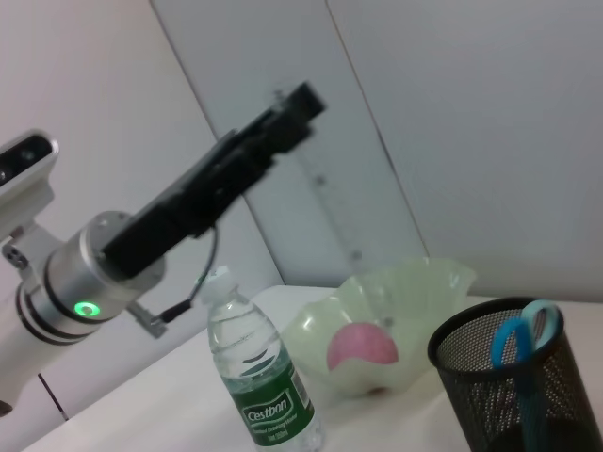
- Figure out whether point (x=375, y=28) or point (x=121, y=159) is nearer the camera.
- Point (x=375, y=28) is the nearer one.
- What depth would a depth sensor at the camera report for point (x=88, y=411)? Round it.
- Looks like 81 centimeters.
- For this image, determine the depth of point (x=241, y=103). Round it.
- Approximately 84 centimeters.
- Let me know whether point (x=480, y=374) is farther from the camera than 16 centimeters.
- Yep.
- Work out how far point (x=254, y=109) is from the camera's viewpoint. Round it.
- The depth is 82 centimeters.
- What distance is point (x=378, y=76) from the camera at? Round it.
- It's about 60 centimeters away.
